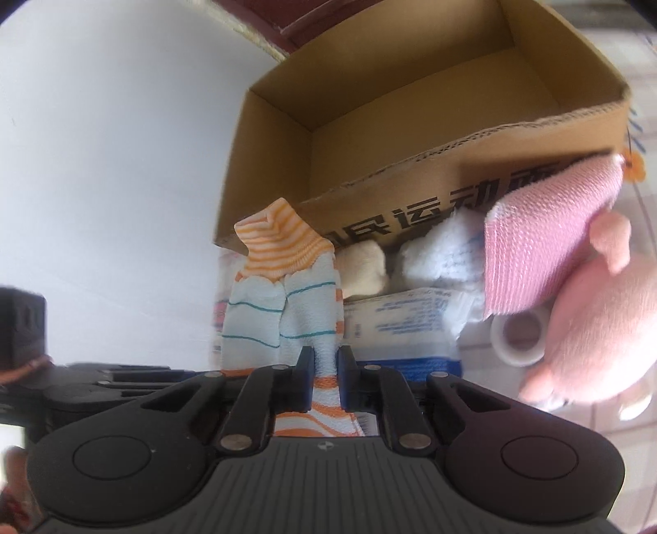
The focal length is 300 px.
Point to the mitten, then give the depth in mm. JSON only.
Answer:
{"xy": [283, 312], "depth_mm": 154}

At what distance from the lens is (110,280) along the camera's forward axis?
57.1 cm

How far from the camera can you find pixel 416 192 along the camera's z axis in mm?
186

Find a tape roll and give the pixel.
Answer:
[522, 332]

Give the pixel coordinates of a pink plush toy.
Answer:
[604,328]

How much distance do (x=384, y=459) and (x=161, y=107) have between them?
0.94 meters

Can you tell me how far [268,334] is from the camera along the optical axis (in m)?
0.15

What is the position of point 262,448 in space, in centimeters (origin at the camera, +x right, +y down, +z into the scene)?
(-1.3, 3.5, 5.6)

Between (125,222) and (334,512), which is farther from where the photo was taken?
(125,222)

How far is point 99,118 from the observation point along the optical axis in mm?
532

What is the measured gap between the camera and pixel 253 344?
0.516 feet

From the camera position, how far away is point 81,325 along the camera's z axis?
50.4 cm

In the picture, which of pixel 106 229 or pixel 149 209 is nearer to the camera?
pixel 106 229

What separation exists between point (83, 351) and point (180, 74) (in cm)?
81.7

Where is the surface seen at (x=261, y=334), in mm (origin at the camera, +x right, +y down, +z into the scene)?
(-34, 28, 156)

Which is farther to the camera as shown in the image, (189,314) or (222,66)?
(222,66)

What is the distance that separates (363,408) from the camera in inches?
3.60

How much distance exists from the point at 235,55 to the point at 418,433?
1235 mm

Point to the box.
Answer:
(411, 135)

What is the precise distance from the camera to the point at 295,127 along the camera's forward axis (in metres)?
0.38

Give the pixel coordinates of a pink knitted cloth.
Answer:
[546, 242]

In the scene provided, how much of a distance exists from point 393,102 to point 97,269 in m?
0.66

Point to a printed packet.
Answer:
(402, 320)
